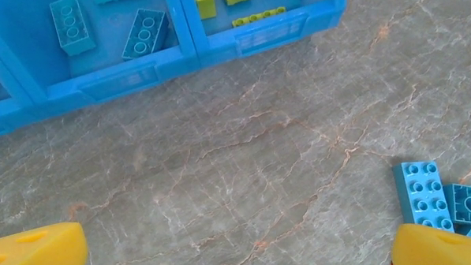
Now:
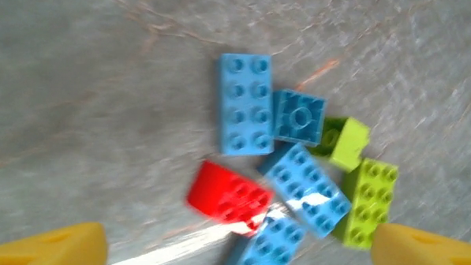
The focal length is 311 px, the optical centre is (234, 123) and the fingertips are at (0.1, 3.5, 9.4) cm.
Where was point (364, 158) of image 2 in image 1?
out of view
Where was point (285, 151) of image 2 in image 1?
[466, 232]
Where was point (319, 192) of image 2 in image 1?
out of view
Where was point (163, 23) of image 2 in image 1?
[353, 147]
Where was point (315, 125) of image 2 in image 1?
out of view
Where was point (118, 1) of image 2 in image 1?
[324, 138]
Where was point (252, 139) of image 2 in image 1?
[437, 222]
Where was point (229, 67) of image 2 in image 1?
[408, 171]
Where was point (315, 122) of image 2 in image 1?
out of view
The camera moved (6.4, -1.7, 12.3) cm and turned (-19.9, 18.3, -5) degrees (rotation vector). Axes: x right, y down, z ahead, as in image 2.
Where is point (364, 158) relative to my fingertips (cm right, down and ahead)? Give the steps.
In image 1: out of view, so can't triangulate
Depth by eye ≈ 22.4 cm
Right of the camera ≈ 9.5 cm
Down from the camera ≈ 2.6 cm
From the fingertips = (right, down, depth) - fingertips = (9.5, 2.6, 22.4) - (0.1, 3.5, 9.4) = (9.4, -0.9, 13.0) cm
If I closed now, would that point be between the fingertips? no
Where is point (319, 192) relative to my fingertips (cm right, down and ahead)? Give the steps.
In image 1: out of view, so can't triangulate
Depth by eye ≈ 21.1 cm
Right of the camera = (x - centre x) × depth / focal length = (319 - 234) × 21.1 / 311 = 5.8 cm
Down from the camera = (y - centre y) × depth / focal length = (192 - 123) × 21.1 / 311 = 4.7 cm
From the fingertips = (right, down, depth) - fingertips = (5.8, 4.7, 21.1) - (0.1, 3.5, 9.4) = (5.7, 1.2, 11.7) cm
If I closed now, would that point be between the fingertips? no
